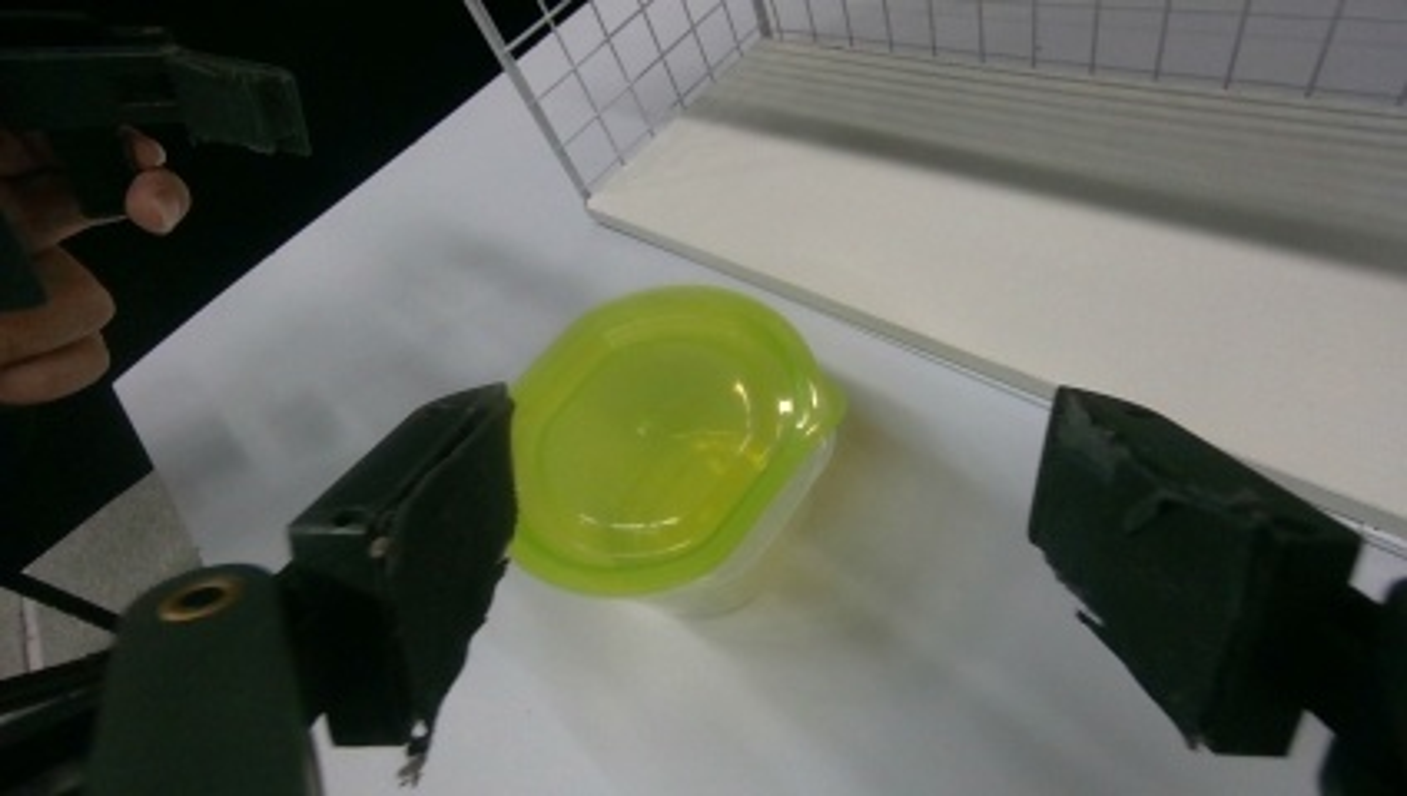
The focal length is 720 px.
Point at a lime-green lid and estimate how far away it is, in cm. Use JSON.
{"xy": [681, 406], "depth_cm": 21.8}
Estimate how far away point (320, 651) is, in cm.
6.6
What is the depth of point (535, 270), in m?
0.378
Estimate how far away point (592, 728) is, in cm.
22.4
